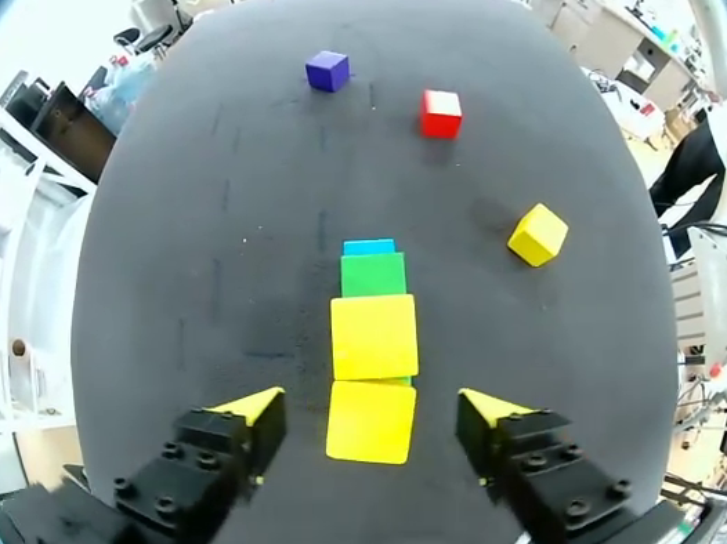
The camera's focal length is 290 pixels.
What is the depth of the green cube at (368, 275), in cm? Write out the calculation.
True span ≈ 3.0 cm
Edge pixels: (342, 277), (404, 273)
Span in the image = sqrt((404 - 342)^2 + (277 - 273)^2) = 62 px
Depth = focal length * true span / span in the image = 290 * 3.0 / 62 = 14.0 cm
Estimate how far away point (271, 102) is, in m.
0.241
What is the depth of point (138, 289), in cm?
20.1
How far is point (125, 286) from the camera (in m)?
0.201
